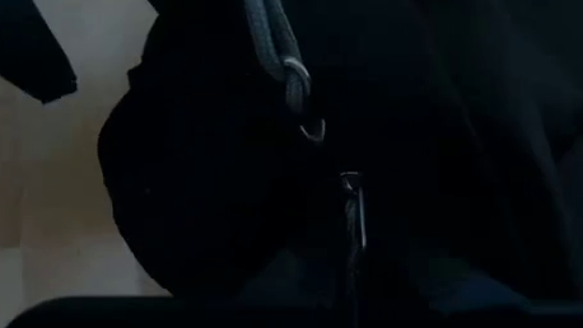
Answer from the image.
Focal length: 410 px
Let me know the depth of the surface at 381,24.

I'd estimate 10.0 centimeters.

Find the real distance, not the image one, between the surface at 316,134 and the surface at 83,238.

Around 13.7 centimeters, point to point.

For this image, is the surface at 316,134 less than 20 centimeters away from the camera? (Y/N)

Y

